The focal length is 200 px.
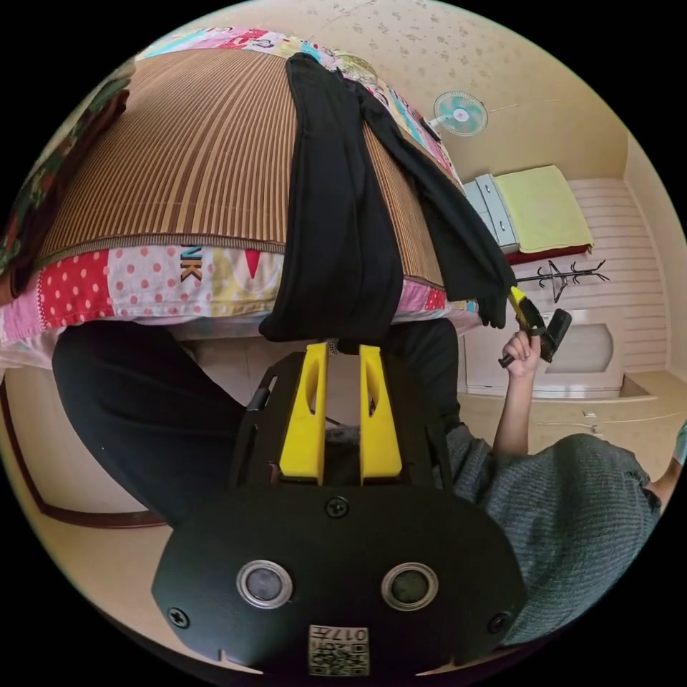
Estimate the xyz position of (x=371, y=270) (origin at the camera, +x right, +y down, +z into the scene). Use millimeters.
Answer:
(36, -117, 282)

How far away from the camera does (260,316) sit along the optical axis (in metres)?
0.24

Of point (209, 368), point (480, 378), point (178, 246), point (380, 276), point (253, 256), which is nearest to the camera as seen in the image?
point (178, 246)

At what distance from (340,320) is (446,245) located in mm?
373

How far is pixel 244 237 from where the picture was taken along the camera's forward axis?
0.565ft

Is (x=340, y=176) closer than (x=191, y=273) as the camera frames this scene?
No

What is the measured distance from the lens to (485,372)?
191.5cm

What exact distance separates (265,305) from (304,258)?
0.228 ft

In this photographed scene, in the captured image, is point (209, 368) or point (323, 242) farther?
point (209, 368)

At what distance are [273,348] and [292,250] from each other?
633mm

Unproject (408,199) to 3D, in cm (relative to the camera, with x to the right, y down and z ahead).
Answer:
(15.4, -37.5, 40.6)

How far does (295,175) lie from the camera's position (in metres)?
0.19

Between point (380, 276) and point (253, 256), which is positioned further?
point (380, 276)

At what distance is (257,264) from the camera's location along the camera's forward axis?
190mm

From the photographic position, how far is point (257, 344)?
0.73m

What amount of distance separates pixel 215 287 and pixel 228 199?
0.10 metres

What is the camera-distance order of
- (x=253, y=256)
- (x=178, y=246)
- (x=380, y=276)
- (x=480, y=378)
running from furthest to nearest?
1. (x=480, y=378)
2. (x=380, y=276)
3. (x=253, y=256)
4. (x=178, y=246)

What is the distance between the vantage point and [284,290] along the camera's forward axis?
20.2 cm

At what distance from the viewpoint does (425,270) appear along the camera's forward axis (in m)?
0.41

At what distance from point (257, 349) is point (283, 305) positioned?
0.59 meters

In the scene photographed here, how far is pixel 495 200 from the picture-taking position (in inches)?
46.54

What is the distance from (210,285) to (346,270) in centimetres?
15.9

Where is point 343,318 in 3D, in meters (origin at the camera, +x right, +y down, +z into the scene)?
(-0.004, -0.044, 0.273)
